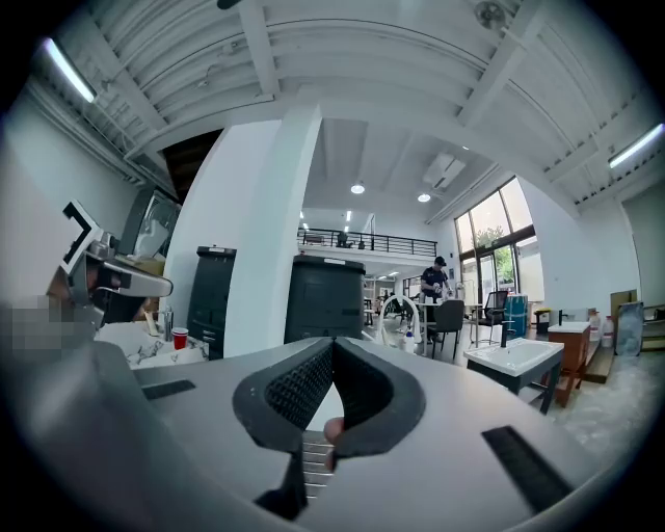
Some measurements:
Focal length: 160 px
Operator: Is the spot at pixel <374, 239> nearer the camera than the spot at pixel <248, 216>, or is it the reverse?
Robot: spot at pixel <248, 216>
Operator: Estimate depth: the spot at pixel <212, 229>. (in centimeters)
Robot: 130
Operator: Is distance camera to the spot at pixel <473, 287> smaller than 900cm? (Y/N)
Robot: Y
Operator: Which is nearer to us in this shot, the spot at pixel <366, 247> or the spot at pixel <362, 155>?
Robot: spot at pixel <362, 155>
